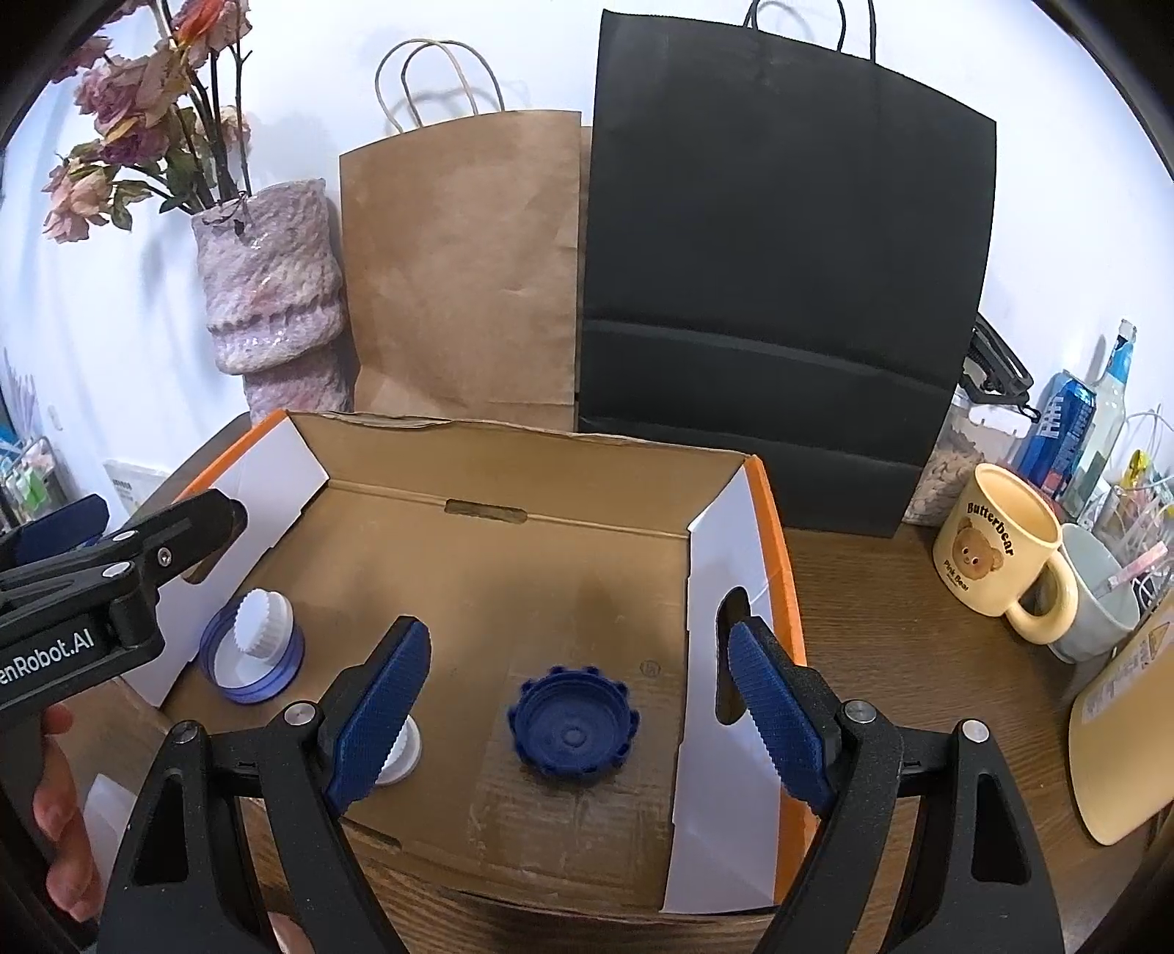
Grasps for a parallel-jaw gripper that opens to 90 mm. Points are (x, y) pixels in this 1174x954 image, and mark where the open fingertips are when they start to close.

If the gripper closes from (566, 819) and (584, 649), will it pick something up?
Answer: Yes

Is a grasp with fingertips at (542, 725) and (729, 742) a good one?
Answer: No

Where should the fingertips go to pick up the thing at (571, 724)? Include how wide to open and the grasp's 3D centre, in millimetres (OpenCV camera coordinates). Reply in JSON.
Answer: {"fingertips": [[489, 720], [661, 731]], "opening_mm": 77, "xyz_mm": [-2, 102, 180]}

